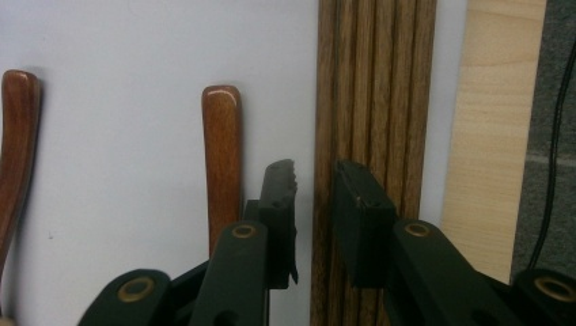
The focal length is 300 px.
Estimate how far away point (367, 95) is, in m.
0.113
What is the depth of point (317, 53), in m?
0.119
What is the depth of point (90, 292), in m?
0.131
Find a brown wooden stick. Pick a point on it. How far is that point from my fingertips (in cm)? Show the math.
Where the fingertips would meet: at (311, 180), depth ~ 11.2 cm
Brown wooden stick: at (220, 97), depth ~ 11.6 cm
Ahead = object depth - fingertip depth = 11.6 - 11.2 = 0.4 cm
Right of the fingertips ~ -3.5 cm
Down from the fingertips ~ -3.3 cm
Straight-line distance = sqrt(ahead**2 + right**2 + down**2) = sqrt(0.4**2 + (-3.5)**2 + (-3.3)**2) = 4.8 cm
